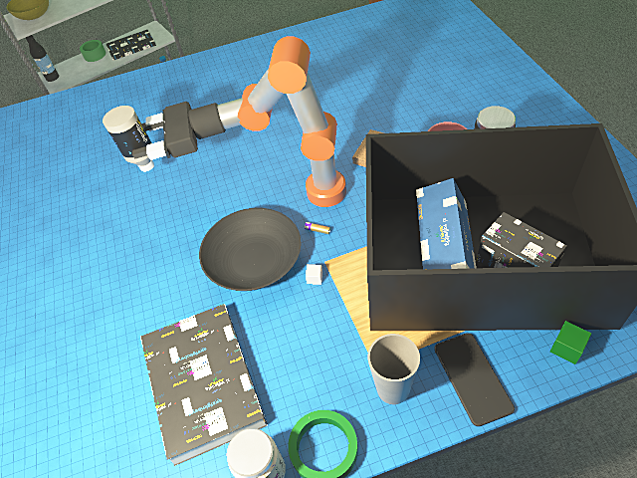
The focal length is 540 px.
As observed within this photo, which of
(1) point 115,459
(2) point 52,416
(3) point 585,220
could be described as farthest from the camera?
(3) point 585,220

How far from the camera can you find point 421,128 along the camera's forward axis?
3.967 feet

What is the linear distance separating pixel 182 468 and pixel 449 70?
105.1 cm

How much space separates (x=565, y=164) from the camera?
3.250 ft

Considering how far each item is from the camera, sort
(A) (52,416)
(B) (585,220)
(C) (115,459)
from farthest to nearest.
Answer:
(B) (585,220) > (A) (52,416) > (C) (115,459)

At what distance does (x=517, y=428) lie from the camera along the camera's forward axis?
159.9 cm

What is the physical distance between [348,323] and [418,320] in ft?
0.40

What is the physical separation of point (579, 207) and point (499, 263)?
0.22m

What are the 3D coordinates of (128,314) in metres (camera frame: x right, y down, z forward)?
(-0.345, 0.137, 0.989)

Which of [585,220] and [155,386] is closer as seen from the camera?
[155,386]

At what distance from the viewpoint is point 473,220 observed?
3.393 feet

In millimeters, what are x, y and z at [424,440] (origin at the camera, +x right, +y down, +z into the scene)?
(156, 297, 801)

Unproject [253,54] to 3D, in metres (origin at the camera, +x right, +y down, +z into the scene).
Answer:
(-0.174, -0.493, 1.453)

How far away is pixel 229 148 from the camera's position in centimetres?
123.4

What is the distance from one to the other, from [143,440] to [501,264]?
0.65 m

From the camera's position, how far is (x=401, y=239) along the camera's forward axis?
102.4 cm

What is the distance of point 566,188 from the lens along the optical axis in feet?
3.41

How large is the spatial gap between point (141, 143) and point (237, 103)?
197 mm

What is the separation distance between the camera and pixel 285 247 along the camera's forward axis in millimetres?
1032

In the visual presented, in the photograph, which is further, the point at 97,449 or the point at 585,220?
the point at 585,220

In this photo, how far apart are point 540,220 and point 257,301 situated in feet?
1.80

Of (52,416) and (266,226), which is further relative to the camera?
(266,226)

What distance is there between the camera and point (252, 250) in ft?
3.43
